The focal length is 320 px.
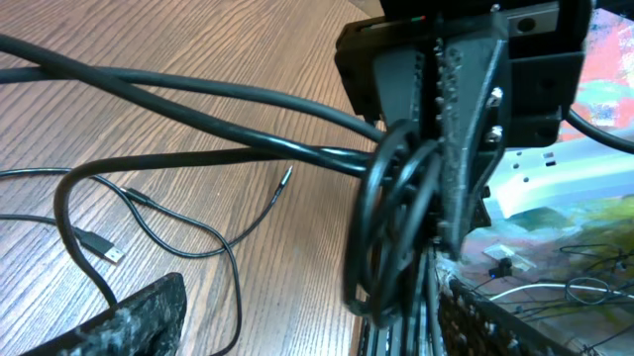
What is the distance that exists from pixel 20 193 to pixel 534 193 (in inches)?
19.43

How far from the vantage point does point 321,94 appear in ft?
1.84

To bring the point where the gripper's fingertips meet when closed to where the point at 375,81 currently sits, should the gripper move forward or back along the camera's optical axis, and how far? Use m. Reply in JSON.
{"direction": "forward", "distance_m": 0.040}

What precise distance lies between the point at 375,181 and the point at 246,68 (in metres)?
0.47

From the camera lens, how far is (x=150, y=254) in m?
0.32

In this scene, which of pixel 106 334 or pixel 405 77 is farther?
pixel 405 77

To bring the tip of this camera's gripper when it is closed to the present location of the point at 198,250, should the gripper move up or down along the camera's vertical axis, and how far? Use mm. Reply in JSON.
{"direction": "down", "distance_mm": 44}

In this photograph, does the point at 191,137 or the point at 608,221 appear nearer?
the point at 191,137

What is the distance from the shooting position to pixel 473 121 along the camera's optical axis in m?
0.11

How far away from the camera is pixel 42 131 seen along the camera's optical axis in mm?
327

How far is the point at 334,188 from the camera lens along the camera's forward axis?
48.0cm

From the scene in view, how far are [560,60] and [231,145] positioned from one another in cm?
36.8

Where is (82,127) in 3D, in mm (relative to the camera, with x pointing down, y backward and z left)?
(-56, -348, 257)

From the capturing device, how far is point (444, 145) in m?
0.11

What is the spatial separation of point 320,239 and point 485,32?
344 mm

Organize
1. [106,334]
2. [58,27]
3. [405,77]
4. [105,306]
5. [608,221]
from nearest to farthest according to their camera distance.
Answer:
[106,334] → [405,77] → [105,306] → [58,27] → [608,221]

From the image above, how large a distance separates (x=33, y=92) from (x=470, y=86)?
42.6 centimetres

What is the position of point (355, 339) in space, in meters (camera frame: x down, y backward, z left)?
(0.195, -0.387, -0.045)

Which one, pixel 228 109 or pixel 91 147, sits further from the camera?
pixel 228 109

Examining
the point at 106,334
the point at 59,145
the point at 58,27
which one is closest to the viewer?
the point at 106,334

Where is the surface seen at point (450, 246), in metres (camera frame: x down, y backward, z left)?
(0.022, -0.103, -0.042)

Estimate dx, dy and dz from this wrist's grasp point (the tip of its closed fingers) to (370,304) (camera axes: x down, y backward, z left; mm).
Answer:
(1, 5, -16)

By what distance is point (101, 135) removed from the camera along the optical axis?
0.35 metres

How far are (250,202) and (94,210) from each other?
0.531 ft

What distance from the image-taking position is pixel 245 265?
36.5 centimetres

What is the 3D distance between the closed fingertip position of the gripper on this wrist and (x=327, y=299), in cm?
32.0

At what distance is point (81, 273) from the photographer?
0.951 ft
